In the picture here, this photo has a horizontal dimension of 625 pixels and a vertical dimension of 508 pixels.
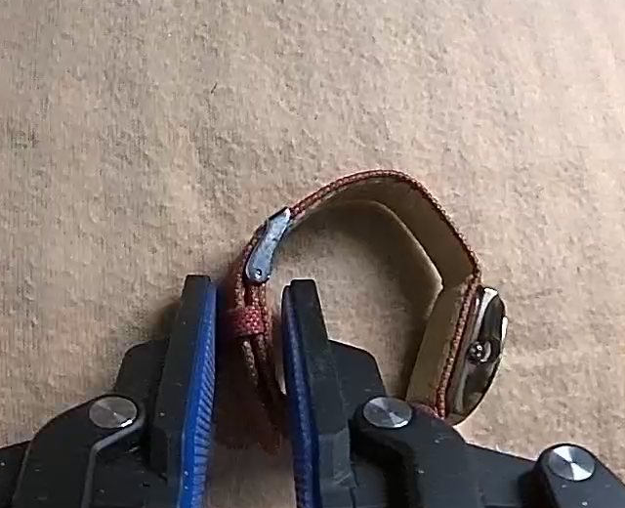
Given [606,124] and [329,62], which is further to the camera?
[606,124]

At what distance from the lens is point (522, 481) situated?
0.079m

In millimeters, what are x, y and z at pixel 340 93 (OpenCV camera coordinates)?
(7, -41, 150)

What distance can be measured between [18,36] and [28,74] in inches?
0.46

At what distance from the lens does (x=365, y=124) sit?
150mm

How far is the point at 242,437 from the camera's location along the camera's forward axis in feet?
0.406

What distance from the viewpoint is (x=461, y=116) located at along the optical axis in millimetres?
160

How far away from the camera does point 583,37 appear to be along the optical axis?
0.187 metres

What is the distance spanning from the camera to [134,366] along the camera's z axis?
0.322ft

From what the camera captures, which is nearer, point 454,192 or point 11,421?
point 11,421

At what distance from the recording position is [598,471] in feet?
0.243

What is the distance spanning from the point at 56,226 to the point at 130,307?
0.93 inches

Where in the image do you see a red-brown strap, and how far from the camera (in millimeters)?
[446,247], 133 millimeters

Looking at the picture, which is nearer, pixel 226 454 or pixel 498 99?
pixel 226 454

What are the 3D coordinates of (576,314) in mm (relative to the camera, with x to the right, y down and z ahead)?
(74, 19, 157)

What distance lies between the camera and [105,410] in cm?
8.2

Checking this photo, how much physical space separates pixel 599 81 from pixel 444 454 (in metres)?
0.157

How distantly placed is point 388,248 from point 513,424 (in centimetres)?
5.6
